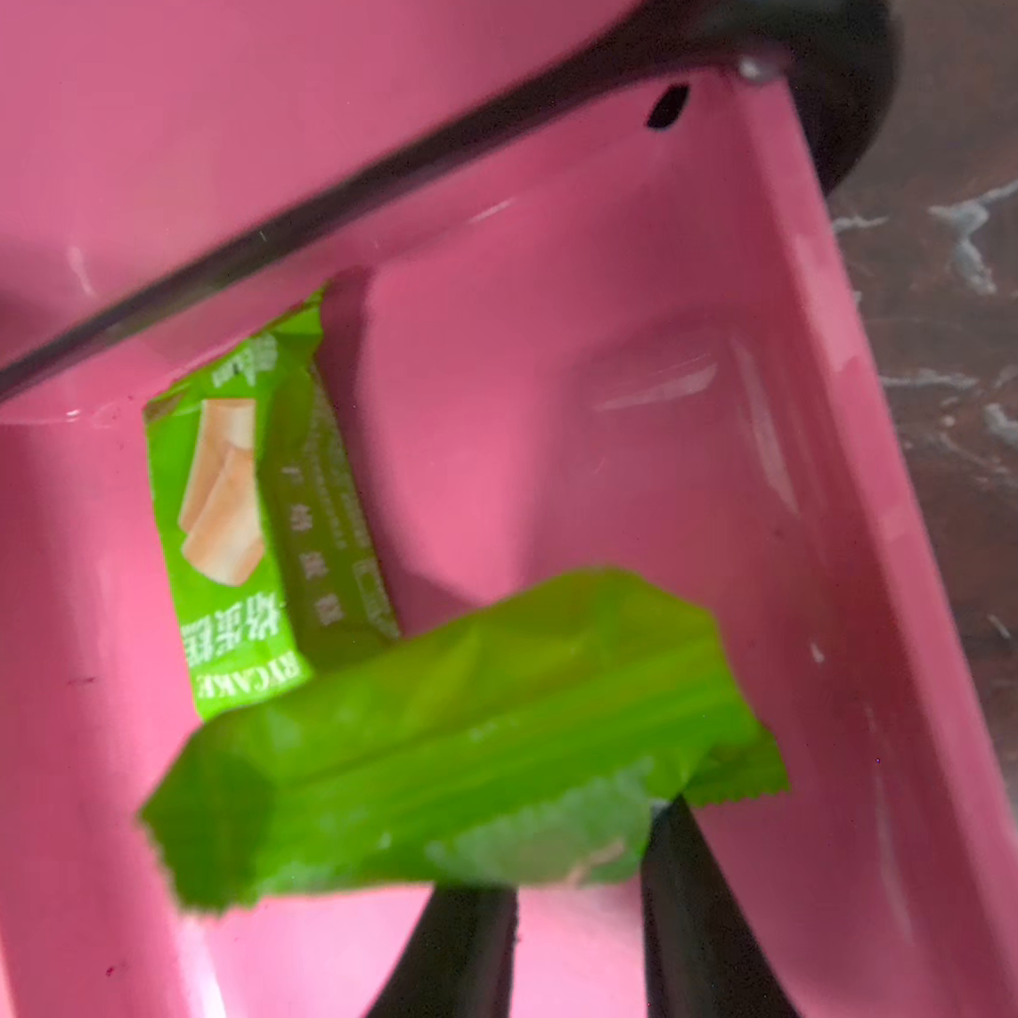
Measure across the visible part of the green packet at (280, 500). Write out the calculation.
Actual size ≈ 3.8 cm
Edges: (159, 529), (353, 484)
Size in the image = √((353 - 159)² + (529 - 484)²) = 199 px
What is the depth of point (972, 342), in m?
0.099
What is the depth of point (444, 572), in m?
0.113
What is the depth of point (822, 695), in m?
0.098
